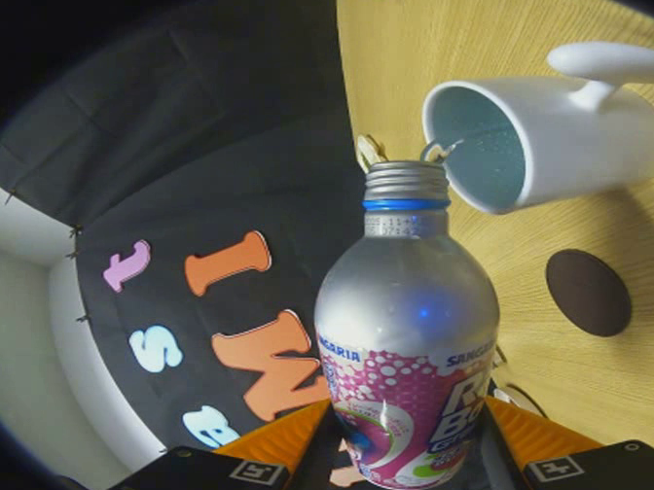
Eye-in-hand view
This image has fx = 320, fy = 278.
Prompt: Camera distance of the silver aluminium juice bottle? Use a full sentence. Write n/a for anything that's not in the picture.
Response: The depth at the silver aluminium juice bottle is 7.9 cm.

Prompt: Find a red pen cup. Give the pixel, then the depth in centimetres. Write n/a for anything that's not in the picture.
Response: n/a

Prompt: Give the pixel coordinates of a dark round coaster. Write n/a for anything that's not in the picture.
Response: x=588, y=293

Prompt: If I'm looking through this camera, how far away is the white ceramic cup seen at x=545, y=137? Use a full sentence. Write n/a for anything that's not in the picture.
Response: In this image, the depth of the white ceramic cup seen at x=545, y=137 is roughly 7.4 cm.

